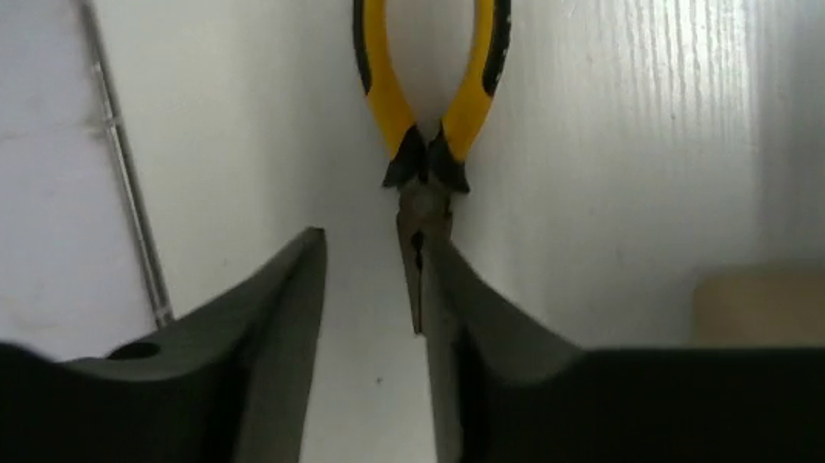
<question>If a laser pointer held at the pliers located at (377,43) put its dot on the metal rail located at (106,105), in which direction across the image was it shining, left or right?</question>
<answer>left</answer>
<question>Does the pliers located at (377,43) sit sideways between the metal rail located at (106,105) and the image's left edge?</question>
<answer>no</answer>
